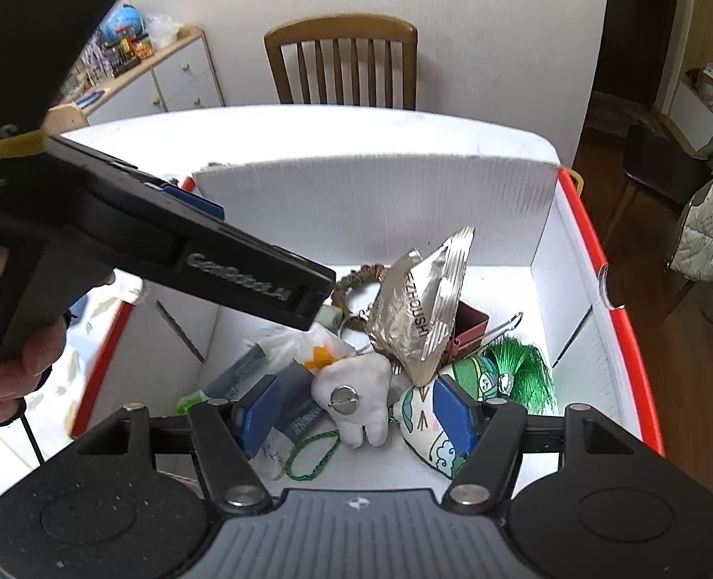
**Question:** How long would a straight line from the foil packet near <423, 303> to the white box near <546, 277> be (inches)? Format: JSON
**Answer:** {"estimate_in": 5}

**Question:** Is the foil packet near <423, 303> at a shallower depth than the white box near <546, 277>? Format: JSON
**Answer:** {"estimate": true}

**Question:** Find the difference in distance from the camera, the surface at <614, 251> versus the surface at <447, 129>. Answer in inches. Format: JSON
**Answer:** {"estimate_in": 33}

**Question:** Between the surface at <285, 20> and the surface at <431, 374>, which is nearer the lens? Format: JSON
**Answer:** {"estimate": "surface at <431, 374>"}

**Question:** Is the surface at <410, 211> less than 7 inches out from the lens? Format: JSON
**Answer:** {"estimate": false}

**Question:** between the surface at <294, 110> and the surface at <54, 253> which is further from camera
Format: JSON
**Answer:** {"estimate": "surface at <294, 110>"}

